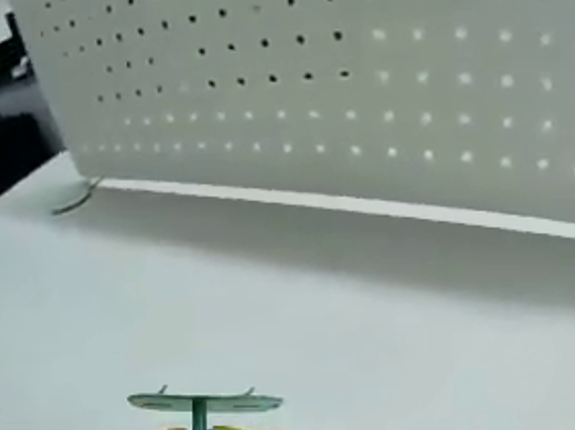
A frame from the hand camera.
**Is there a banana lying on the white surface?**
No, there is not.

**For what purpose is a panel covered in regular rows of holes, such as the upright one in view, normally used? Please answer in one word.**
Hanging

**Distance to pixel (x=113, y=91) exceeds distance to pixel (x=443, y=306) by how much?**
12.5 cm.

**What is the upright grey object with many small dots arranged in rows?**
It is a perforated panel resembling a pegboard.

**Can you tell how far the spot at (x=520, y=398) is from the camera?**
16.8 cm.

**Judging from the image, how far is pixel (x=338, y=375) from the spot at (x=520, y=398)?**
9.2 cm.

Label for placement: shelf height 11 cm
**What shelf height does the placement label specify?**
11 cm

